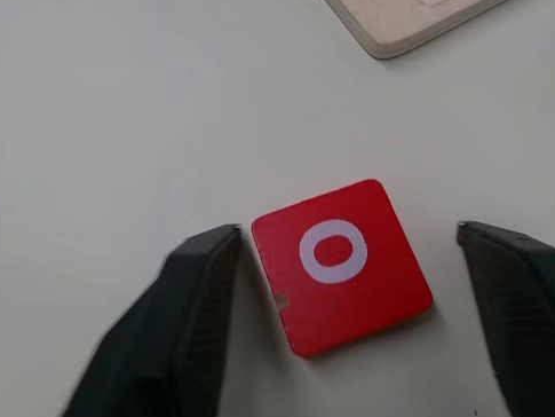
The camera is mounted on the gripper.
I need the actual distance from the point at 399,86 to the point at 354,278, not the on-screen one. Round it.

About 6 cm.

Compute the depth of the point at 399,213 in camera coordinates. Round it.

About 12 cm.

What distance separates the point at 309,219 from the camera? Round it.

About 10 cm.

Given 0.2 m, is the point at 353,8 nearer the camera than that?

Yes.

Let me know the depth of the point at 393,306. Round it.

About 10 cm.

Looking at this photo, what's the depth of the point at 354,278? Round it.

About 10 cm.

